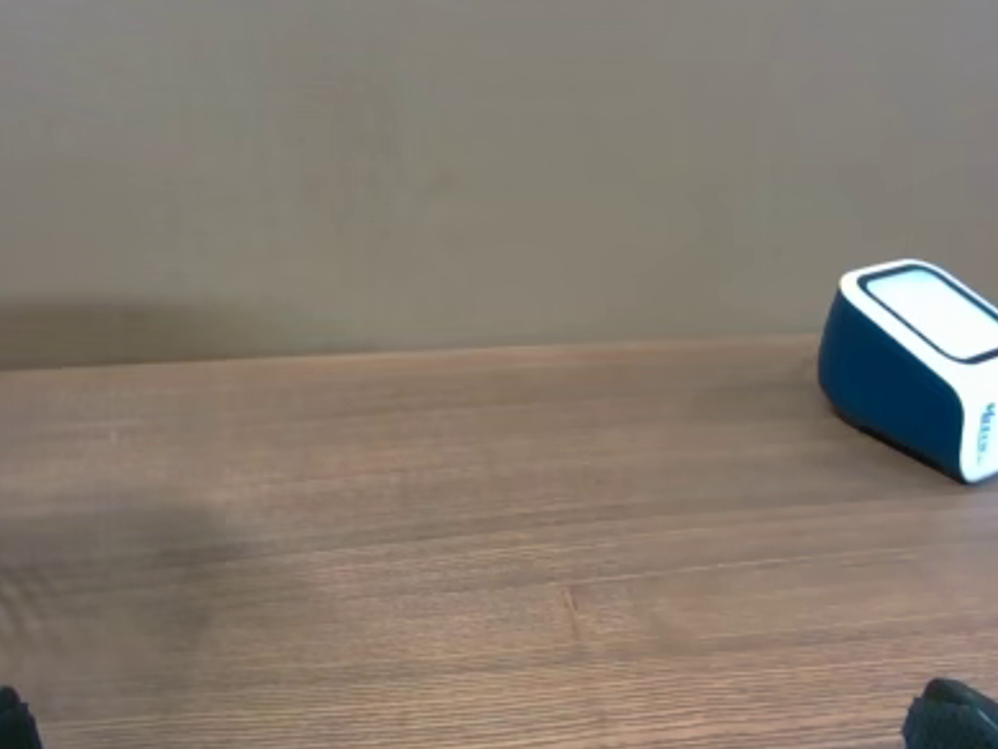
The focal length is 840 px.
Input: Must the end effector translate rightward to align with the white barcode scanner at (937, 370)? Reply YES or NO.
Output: YES
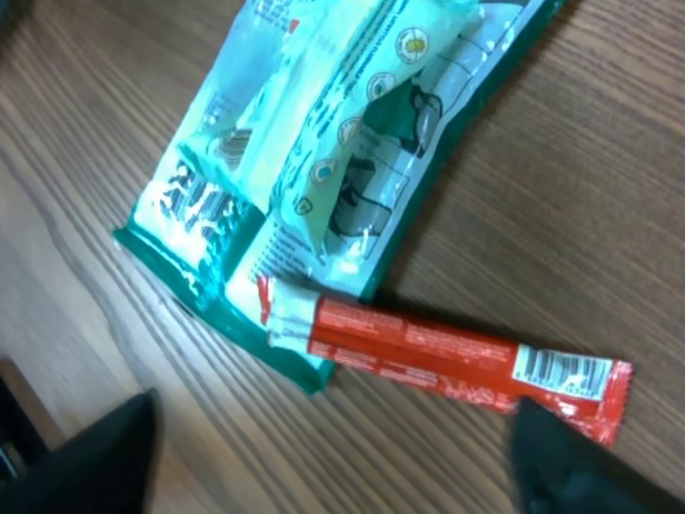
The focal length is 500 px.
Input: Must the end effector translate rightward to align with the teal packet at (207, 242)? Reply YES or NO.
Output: NO
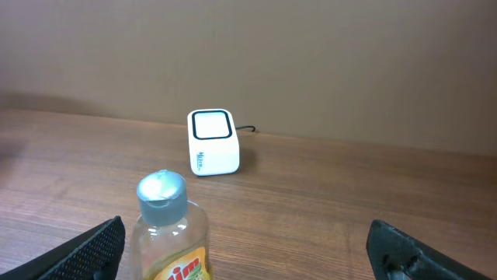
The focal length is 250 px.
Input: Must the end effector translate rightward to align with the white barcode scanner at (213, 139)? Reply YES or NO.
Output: NO
